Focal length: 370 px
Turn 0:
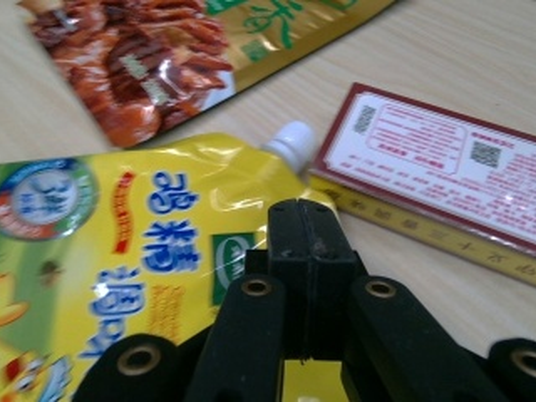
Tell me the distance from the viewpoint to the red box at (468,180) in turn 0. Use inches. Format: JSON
{"result_in": 6.0}
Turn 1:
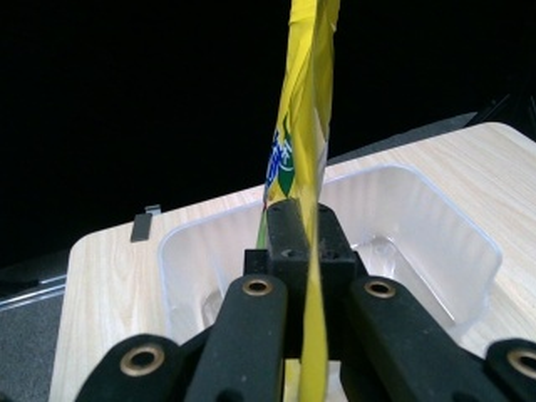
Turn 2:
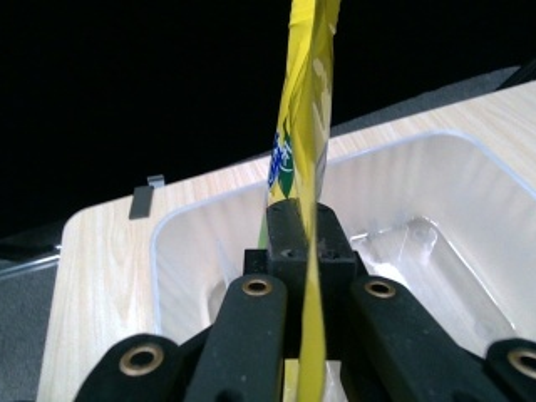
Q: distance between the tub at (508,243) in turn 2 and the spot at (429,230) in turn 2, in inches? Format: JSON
{"result_in": 2.8}
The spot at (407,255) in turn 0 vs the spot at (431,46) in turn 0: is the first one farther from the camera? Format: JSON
{"result": false}
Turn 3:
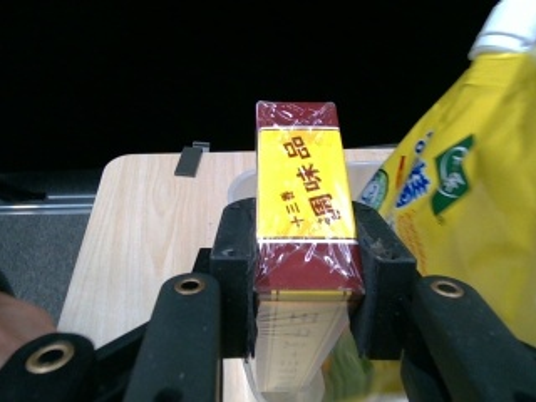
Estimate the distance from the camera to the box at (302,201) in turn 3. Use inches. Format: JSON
{"result_in": 3.4}
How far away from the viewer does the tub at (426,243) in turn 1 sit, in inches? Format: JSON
{"result_in": 13.2}
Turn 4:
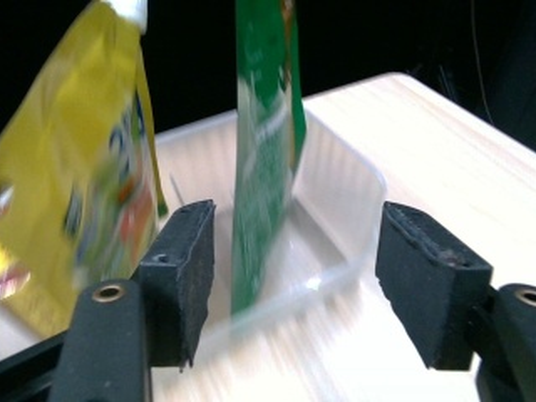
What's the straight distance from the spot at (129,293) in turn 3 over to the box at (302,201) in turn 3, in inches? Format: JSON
{"result_in": 9.3}
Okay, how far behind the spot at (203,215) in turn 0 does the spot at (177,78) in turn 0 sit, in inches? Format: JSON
{"result_in": 2.1}
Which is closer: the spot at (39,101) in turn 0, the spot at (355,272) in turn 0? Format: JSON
{"result": "spot at (355,272) in turn 0"}
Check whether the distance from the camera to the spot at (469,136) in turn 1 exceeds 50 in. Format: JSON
{"result": false}
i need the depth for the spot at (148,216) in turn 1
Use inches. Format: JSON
{"result_in": 17.8}
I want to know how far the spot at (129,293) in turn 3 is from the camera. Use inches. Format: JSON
{"result_in": 11.0}
